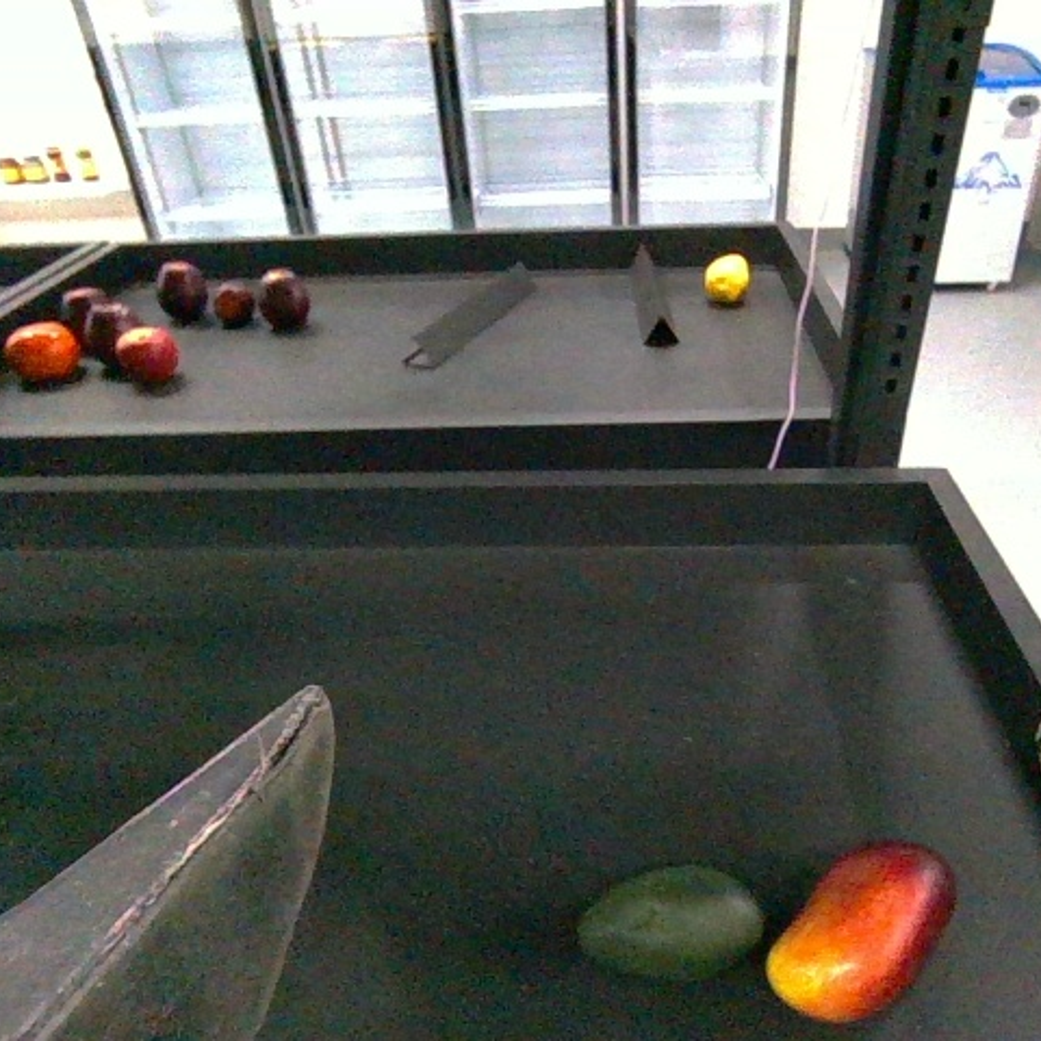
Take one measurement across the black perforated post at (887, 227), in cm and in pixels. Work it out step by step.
Actual size ≈ 7.0 cm
Endpoints: (857, 221), (942, 238)
Size in the image = √((942 - 857)² + (238 - 221)²) = 87 px
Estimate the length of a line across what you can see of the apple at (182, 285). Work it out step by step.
Actual size ≈ 9.6 cm
Endpoints: (182, 261), (182, 322)
Size in the image = 322 - 261 = 61 px
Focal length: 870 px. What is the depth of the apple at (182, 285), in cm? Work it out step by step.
Distance from the camera = focal length · actual size / size in the image = 870 · 9.6 / 61 = 136.9 cm
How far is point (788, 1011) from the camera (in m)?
0.46
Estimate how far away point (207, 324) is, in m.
1.36
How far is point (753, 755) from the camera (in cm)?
61.4
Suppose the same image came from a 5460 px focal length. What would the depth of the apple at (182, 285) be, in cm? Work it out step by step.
Distance from the camera = focal length · actual size / size in the image = 5460 · 9.6 / 61 = 859.3 cm
